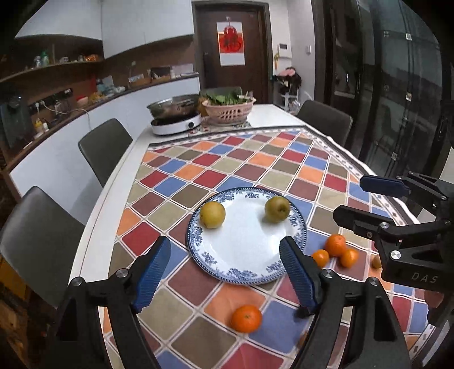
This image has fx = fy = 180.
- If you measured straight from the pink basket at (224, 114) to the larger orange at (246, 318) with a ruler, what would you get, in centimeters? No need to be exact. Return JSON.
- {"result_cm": 72}
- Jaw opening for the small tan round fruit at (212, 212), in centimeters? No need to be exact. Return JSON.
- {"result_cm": 4}
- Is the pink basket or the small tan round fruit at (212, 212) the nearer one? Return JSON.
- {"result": "small tan round fruit"}
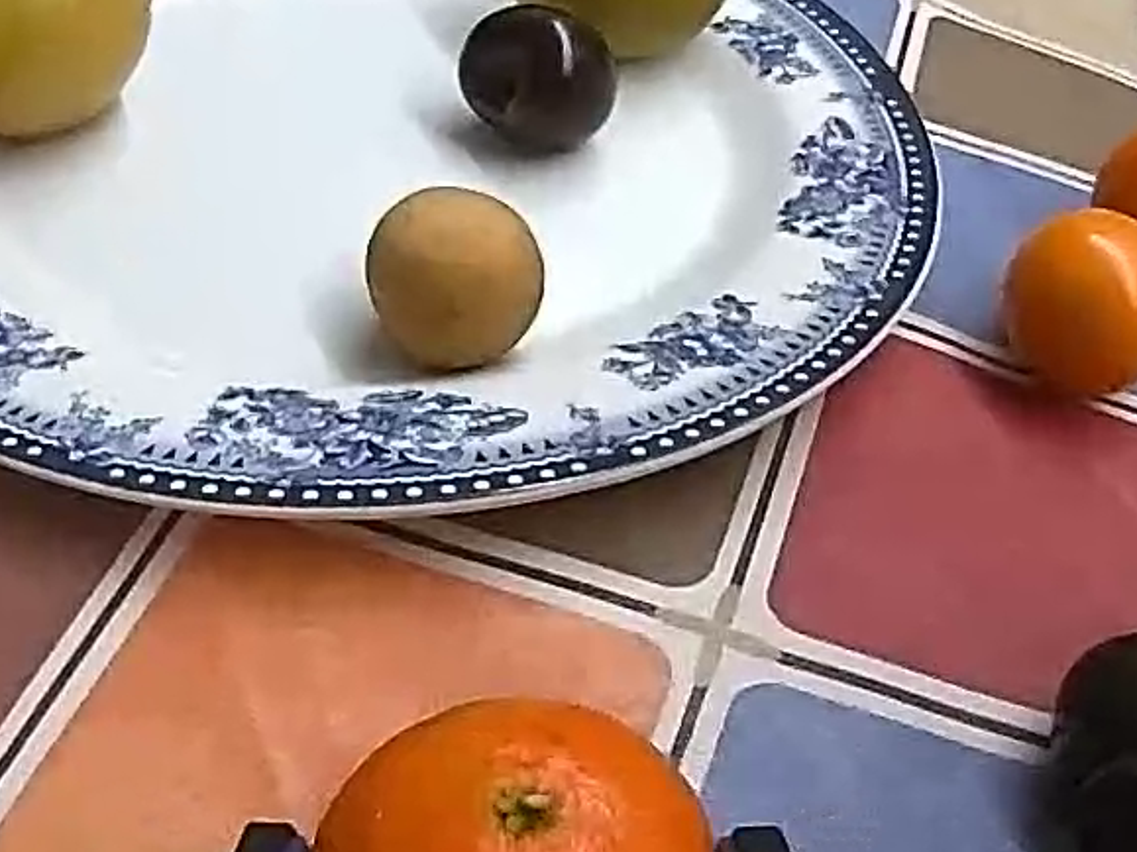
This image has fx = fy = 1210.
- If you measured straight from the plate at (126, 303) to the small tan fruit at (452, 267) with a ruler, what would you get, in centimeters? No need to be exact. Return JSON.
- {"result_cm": 6}
